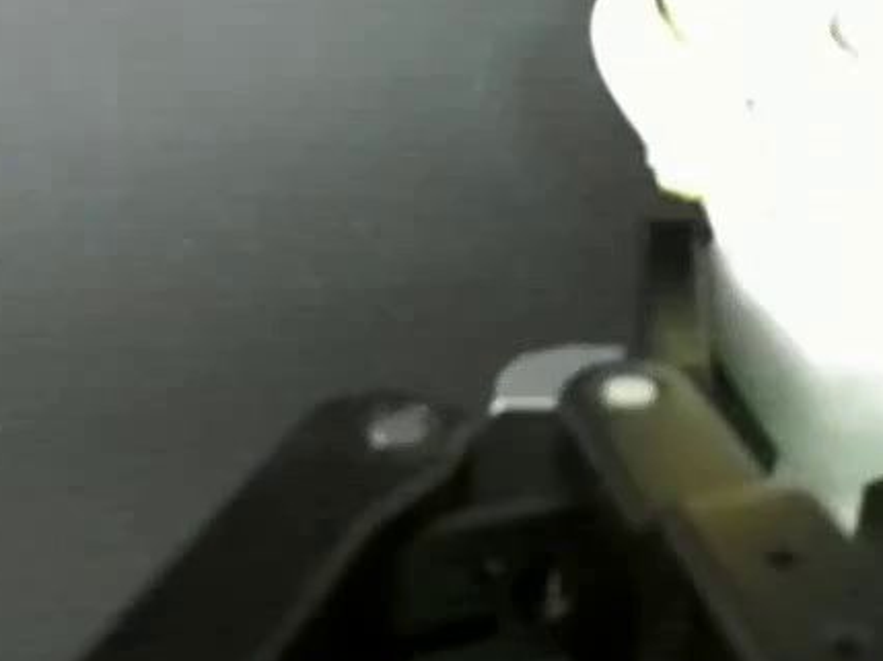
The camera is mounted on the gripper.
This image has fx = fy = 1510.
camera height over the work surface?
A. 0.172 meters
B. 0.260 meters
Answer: A
